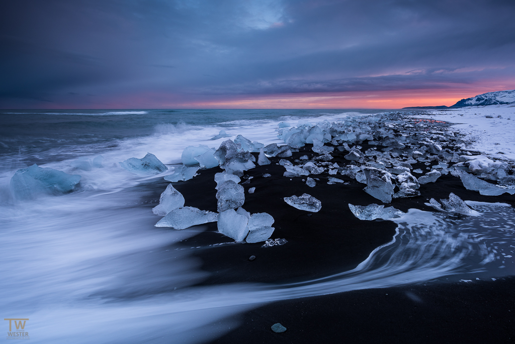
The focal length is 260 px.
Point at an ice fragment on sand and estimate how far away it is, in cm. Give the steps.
Pixel: (41, 182)
Edge pixels: (10, 184), (80, 180)
Apparent span = √((80 - 10)² + (184 - 180)²) = 70 px
Physical span ≈ 113.0 cm
Depth = focal length × physical span / apparent span = 260 × 113.0 / 70 = 419.7 cm
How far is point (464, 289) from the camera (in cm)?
213.3
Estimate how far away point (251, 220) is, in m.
2.943
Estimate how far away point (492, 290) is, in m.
2.122
